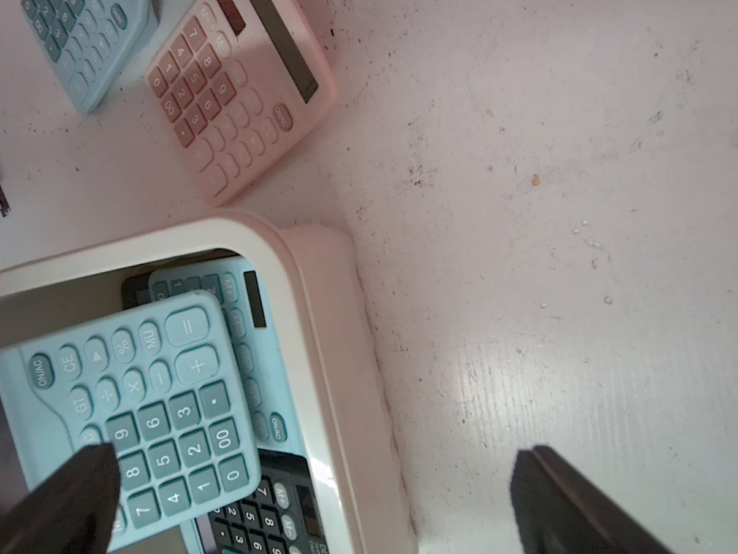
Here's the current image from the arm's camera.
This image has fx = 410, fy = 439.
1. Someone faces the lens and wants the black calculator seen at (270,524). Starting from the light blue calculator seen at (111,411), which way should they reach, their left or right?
left
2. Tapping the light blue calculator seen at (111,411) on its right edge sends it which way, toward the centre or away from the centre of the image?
away from the centre
